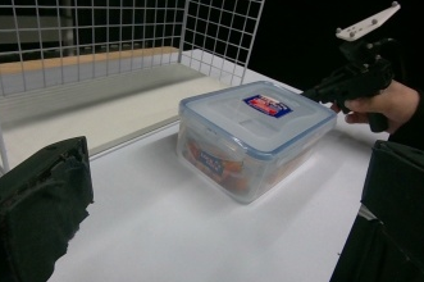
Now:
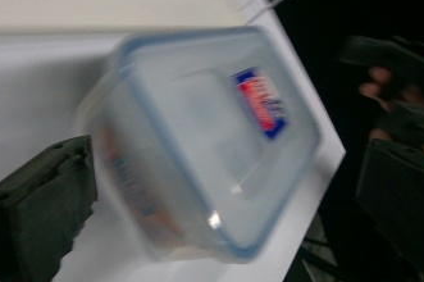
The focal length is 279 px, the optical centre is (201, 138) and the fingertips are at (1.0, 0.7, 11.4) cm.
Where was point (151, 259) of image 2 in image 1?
[241, 204]
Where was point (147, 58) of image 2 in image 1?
[193, 104]
